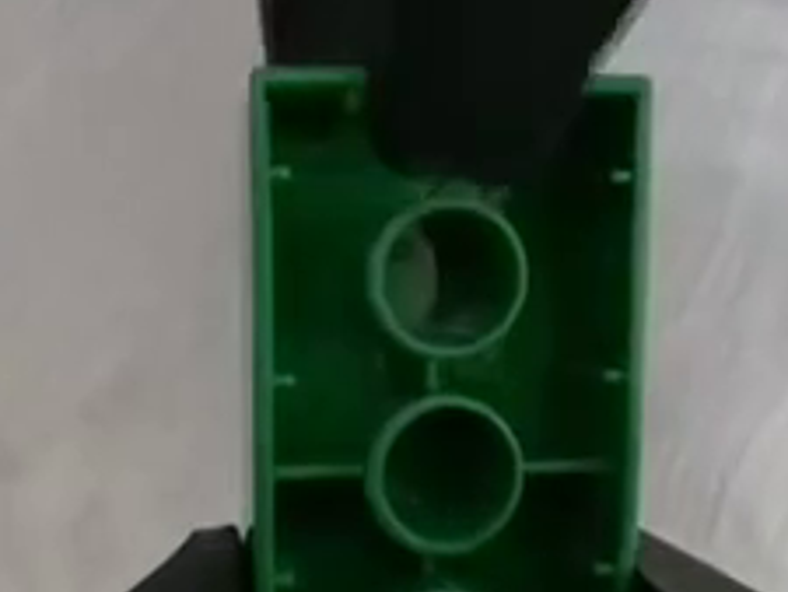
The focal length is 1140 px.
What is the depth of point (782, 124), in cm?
20.2
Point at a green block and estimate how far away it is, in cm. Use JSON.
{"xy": [443, 288], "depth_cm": 9.6}
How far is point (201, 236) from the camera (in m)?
0.224
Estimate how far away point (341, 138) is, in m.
0.094
